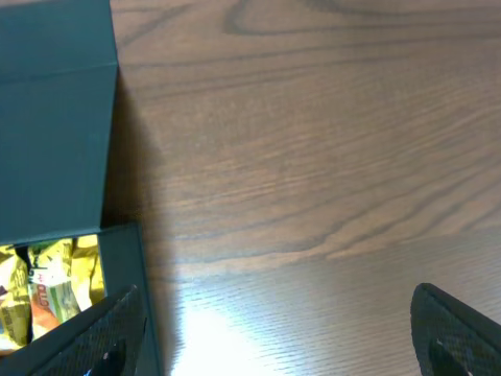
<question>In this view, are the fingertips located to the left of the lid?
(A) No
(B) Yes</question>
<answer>(A) No</answer>
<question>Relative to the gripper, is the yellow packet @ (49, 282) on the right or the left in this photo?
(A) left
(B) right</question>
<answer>(A) left</answer>
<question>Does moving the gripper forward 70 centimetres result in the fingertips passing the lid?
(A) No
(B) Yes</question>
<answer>(B) Yes</answer>
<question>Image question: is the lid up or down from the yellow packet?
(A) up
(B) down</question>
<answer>(A) up</answer>
